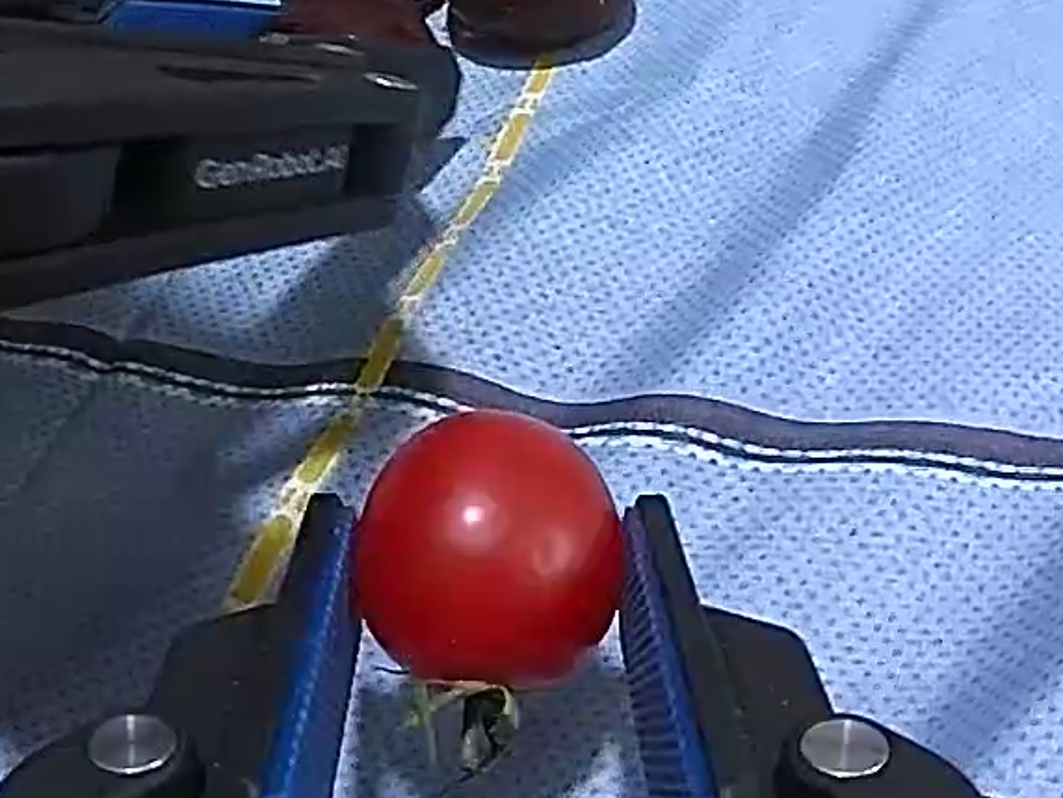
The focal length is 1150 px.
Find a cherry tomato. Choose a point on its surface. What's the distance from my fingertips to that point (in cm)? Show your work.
Where the fingertips would meet: at (502, 556), depth ≈ 12.9 cm
Cherry tomato: at (485, 545), depth ≈ 10.9 cm
Forward = object depth - fingertip depth = 10.9 - 12.9 = -2.0 cm
Right of the fingertips ≈ -0.2 cm
Down from the fingertips ≈ -0.7 cm
Total distance = sqrt(forward^2 + right^2 + down^2) = sqrt((-2.0)^2 + (-0.2)^2 + (-0.7)^2) = 2.1 cm
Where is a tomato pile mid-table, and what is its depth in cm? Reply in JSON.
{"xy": [857, 183], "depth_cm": 20.3}
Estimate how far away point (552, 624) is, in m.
0.109
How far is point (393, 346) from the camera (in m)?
0.191
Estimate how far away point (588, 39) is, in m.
0.244
